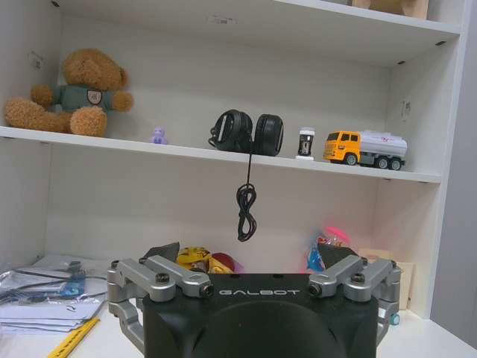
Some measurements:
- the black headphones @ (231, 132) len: 0.16 meters
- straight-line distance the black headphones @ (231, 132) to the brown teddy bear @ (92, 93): 0.37 meters
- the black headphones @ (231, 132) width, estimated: 0.08 meters
